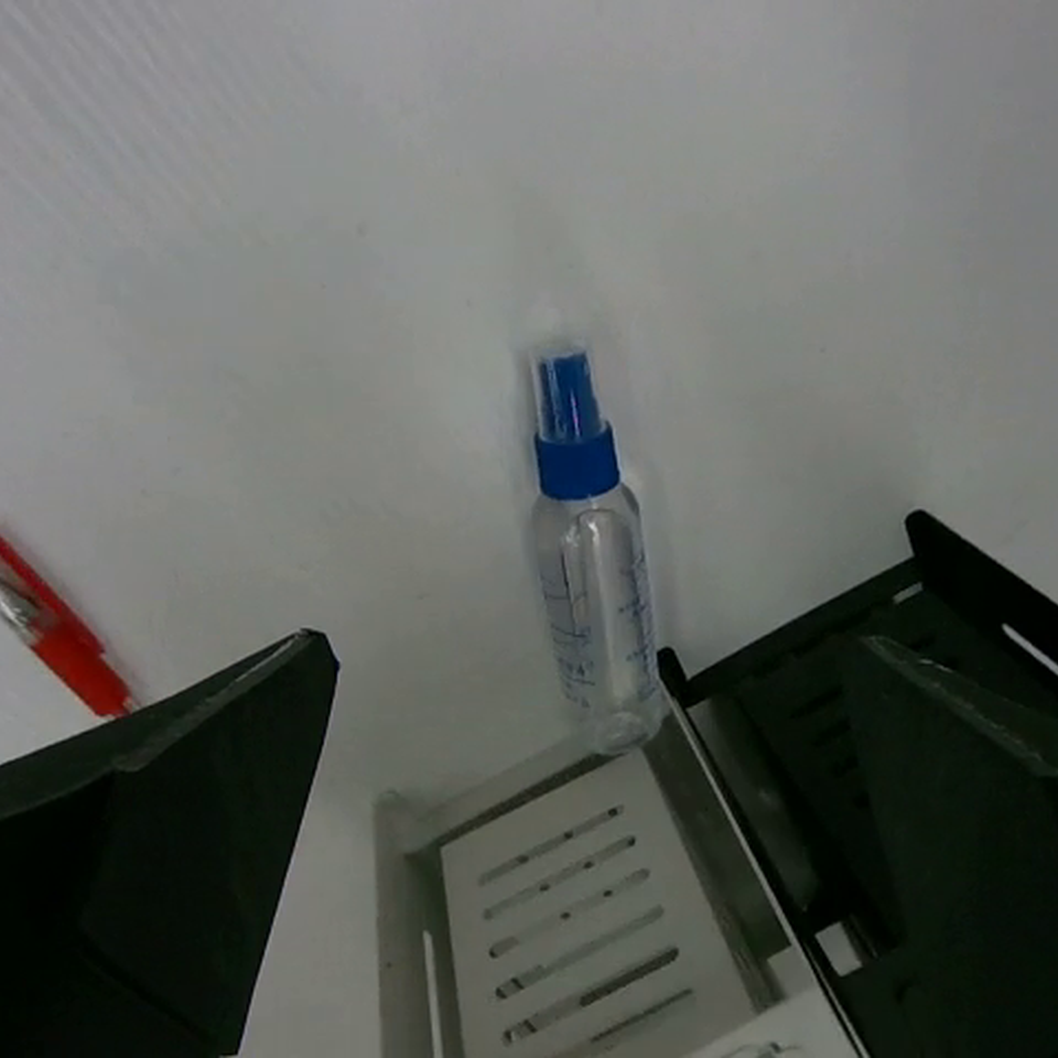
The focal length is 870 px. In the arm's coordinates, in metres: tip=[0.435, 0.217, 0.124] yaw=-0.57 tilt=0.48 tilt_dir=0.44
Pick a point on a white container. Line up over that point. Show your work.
White container: pixel (571, 904)
Spot straight below the gripper: (482, 433)
Error right in the image ≈ 0.008 m
Error up in the image ≈ -0.120 m
Image right, in the arm's axes = (cos(yaw), sin(yaw)) = (cos(-0.57), sin(-0.57)) = (0.842, -0.540)
Image up, in the arm's axes = (-sin(yaw), cos(yaw)) = (0.540, 0.842)
Move = error right × image right + error up × image up = 0.008 × (0.842, -0.540) + (-0.120) × (0.540, 0.842) = (-0.058, -0.105) m
Target = tip + move = (0.435, 0.217) + (-0.058, -0.105) = (0.377, 0.112) m
Distance to move = √((-0.058)² + (-0.105)²) = 0.120 m
Lined up to begin with (within 0.02 m)? 0.120 ≥ 0.02, so no
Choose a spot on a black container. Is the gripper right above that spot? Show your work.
Black container: pixel (1032, 686)
Spot straight below the gripper: (482, 433)
Error right in the image ≈ 0.139 m
Error up in the image ≈ -0.064 m
Image right, in the arm's axes = (cos(yaw), sin(yaw)) = (cos(-0.57), sin(-0.57)) = (0.842, -0.540)
Image up, in the arm's axes = (-sin(yaw), cos(yaw)) = (0.540, 0.842)
Move = error right × image right + error up × image up = 0.139 × (0.842, -0.540) + (-0.064) × (0.540, 0.842) = (0.082, -0.129) m
Target = tip + move = (0.435, 0.217) + (0.082, -0.129) = (0.517, 0.088) m
Distance to move = √(0.082² + (-0.129)²) = 0.153 m
Lined up (within 0.02 m)? 0.153 ≥ 0.02, so no
